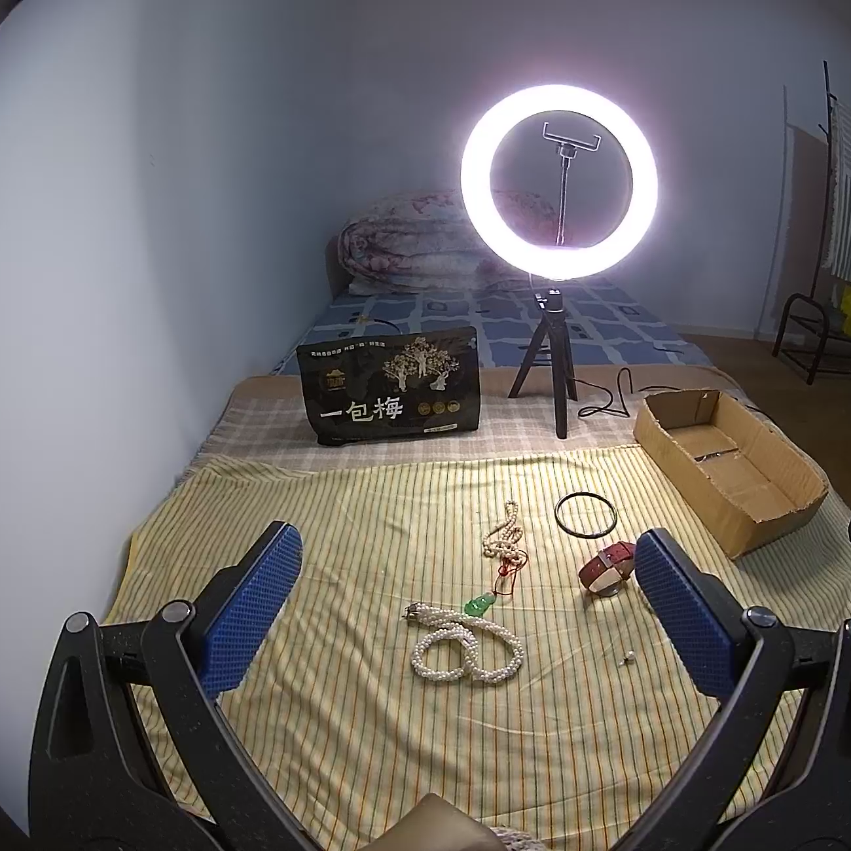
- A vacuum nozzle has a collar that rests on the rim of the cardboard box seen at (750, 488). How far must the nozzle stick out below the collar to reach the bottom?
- 0.057 metres
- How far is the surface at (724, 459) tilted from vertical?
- 89 degrees
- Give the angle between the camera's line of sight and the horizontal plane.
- 34 degrees
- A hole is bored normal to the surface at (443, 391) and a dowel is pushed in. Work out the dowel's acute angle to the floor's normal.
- 76 degrees
